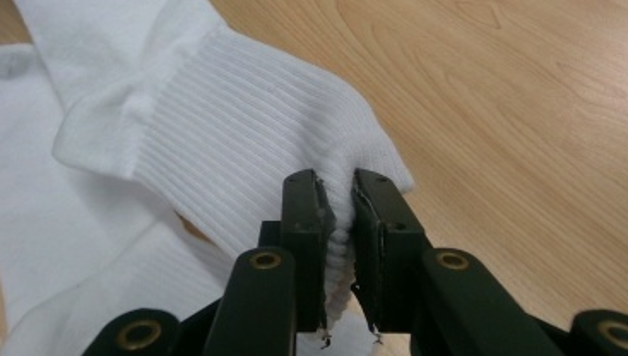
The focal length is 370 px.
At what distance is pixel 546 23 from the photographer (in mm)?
223

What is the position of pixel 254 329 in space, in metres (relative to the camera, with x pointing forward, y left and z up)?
(0.055, 0.009, -0.023)

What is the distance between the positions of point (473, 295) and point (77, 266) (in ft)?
0.57

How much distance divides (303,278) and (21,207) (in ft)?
0.58

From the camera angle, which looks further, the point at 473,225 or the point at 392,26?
the point at 392,26

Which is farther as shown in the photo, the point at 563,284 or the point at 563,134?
the point at 563,134

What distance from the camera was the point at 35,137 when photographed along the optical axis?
7.70 inches

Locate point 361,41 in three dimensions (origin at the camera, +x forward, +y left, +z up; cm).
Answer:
(22.0, -2.8, 8.0)

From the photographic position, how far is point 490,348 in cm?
5.1

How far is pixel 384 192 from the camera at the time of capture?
9.1 cm

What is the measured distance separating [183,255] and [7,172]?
11.0 centimetres

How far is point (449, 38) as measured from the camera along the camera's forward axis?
0.22m

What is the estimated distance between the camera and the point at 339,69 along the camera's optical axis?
0.21 metres

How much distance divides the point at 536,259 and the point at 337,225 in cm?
11.8

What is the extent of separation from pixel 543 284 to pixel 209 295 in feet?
0.47

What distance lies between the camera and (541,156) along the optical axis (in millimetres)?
186

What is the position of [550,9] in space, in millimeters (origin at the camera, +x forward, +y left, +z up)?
(227, -142, 102)

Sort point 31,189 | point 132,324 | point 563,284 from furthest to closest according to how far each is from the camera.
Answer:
point 31,189
point 563,284
point 132,324

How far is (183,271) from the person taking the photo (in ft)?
0.54

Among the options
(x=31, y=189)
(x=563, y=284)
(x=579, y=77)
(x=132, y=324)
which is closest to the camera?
(x=132, y=324)

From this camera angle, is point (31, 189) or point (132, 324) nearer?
point (132, 324)

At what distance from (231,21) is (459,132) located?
0.15 m

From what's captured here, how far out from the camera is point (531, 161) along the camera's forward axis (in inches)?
7.28
